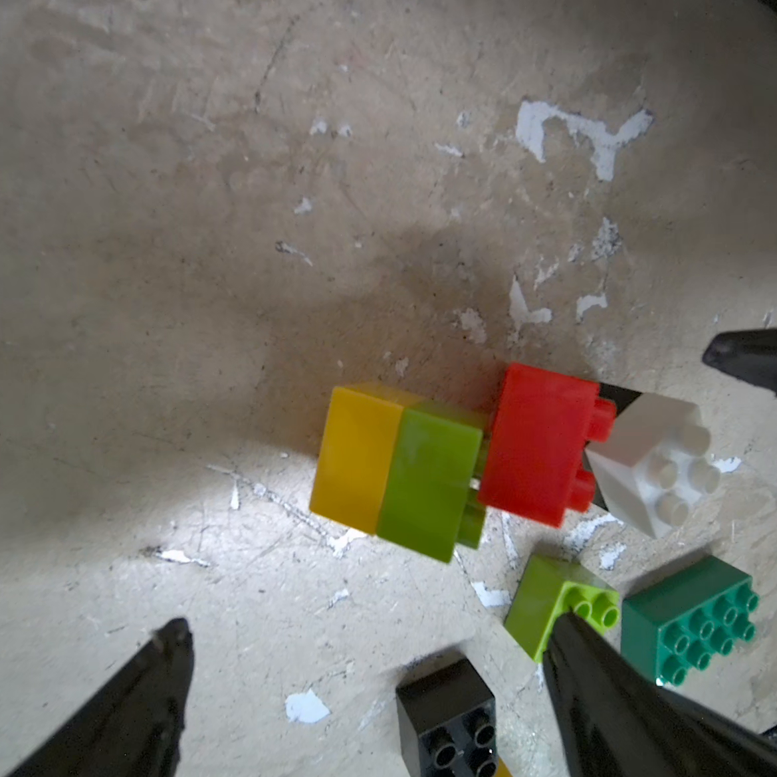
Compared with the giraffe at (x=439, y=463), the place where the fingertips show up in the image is lower.
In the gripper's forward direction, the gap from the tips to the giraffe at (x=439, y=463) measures 27 mm.
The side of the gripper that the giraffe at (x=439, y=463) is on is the right.
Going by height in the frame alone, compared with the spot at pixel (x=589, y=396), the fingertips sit lower.
